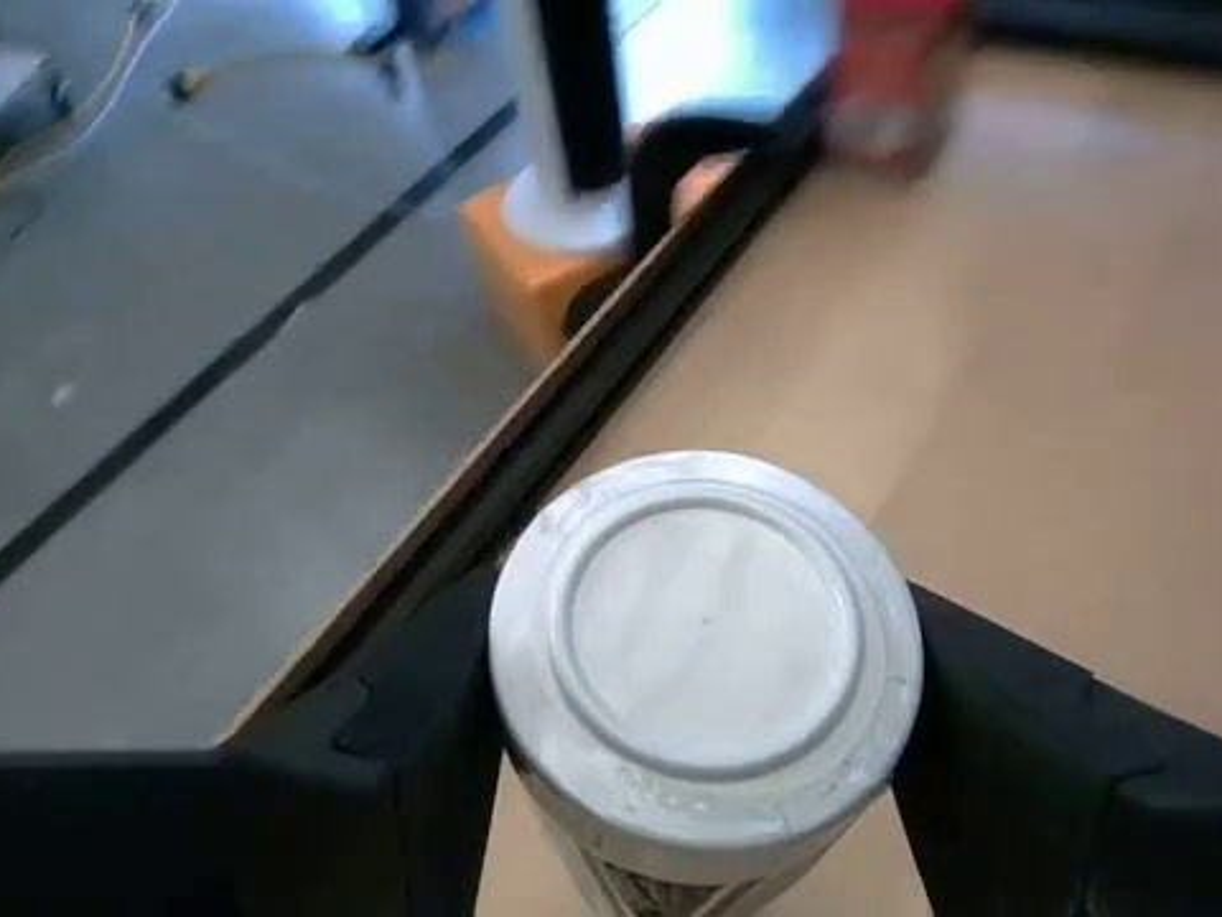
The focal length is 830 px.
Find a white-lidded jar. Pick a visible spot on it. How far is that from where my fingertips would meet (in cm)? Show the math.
Where the fingertips would meet: pixel (664, 610), depth ~ 11.0 cm
White-lidded jar: pixel (706, 638), depth ~ 8.2 cm
Forward = object depth - fingertip depth = 8.2 - 11.0 = -2.8 cm
Right of the fingertips ~ 0.2 cm
Down from the fingertips ~ -0.2 cm
Distance = sqrt(forward**2 + right**2 + down**2) = sqrt((-2.8)**2 + 0.2**2 + (-0.2)**2) = 2.8 cm
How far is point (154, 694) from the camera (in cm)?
124.7
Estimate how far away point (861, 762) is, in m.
0.076
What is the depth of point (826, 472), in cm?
27.7
